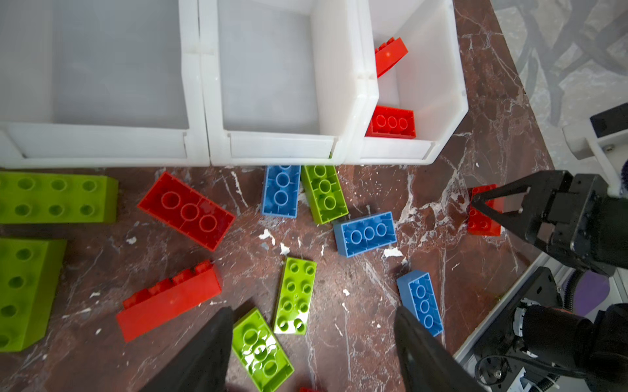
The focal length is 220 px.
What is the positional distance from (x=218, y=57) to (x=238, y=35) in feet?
0.363

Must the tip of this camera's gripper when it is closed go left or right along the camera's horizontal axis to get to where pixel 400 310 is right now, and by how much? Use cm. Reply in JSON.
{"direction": "right", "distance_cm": 3.7}

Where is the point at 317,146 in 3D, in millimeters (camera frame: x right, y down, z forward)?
(4, -41, 199)

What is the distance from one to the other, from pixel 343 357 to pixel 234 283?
0.136m

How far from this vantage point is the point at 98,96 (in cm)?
17.9

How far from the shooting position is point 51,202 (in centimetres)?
14.9

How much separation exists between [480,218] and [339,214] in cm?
21.7

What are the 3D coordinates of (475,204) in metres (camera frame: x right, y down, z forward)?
(0.207, 0.011, 0.281)

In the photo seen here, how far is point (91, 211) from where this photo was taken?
15.7 centimetres

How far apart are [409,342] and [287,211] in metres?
0.144

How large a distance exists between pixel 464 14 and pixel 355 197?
14.50 inches

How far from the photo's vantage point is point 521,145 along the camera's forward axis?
0.383 metres

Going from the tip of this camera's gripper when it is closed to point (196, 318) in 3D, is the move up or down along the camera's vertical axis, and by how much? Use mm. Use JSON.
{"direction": "down", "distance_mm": 48}

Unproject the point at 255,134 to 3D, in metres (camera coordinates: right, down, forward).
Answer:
(-0.046, -0.045, 0.177)

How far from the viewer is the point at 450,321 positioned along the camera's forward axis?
0.935ft

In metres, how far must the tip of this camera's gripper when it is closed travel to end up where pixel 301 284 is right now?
0.123

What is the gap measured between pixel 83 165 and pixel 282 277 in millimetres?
170

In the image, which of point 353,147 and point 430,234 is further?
point 430,234

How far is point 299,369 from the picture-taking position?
21.3 centimetres

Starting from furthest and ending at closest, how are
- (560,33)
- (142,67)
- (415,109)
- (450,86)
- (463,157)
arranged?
(560,33)
(463,157)
(415,109)
(450,86)
(142,67)

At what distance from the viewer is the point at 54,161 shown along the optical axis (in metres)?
0.142

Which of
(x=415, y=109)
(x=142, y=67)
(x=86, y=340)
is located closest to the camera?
(x=86, y=340)

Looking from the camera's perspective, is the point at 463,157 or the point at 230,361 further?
the point at 463,157

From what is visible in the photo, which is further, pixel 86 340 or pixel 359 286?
pixel 359 286

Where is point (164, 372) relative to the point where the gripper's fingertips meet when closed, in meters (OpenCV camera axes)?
(-0.041, -0.004, -0.032)

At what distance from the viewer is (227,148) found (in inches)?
6.79

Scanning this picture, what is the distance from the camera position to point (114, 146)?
0.149 m
